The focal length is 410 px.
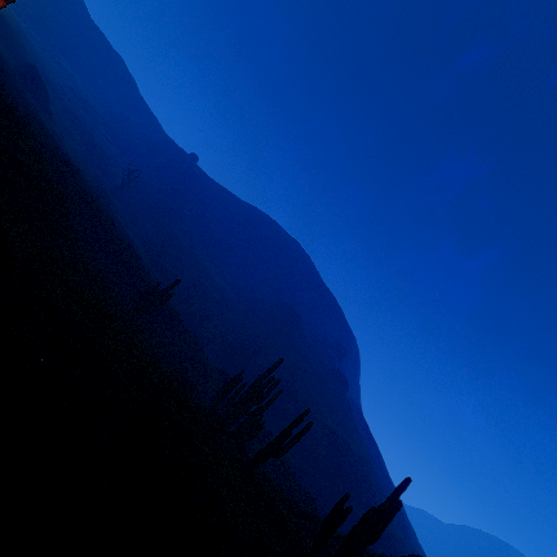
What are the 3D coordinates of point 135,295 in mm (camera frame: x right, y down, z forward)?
(-11860, 1477, 33750)

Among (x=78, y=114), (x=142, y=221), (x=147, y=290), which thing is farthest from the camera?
(x=78, y=114)

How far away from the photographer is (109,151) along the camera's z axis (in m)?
78.6

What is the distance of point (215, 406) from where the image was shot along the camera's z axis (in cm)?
2460

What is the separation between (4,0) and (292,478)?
33001 mm

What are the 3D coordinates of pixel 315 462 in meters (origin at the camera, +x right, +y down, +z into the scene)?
(4.60, 22.86, 50.16)

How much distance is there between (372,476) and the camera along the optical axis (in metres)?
59.2

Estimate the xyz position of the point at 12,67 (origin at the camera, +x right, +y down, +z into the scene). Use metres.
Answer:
(-30.72, -24.10, 48.26)

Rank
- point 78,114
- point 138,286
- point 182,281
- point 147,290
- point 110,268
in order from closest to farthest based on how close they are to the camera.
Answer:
point 147,290 < point 110,268 < point 138,286 < point 182,281 < point 78,114

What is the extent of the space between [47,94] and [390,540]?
7294 centimetres

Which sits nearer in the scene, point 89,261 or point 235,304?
point 89,261

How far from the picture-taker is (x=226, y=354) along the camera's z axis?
55.5m

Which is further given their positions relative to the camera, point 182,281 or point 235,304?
point 235,304

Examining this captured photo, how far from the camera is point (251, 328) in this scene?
6517cm

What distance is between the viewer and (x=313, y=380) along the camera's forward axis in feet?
211

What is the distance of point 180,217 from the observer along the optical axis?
3095 inches

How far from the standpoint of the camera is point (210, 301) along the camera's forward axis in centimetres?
6315

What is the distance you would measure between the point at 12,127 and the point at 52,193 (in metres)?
2.83

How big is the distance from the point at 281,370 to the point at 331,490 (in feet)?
59.7

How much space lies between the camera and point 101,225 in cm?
3254

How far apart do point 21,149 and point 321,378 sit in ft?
190

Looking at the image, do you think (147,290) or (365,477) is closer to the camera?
(147,290)

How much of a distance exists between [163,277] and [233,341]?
1349 cm
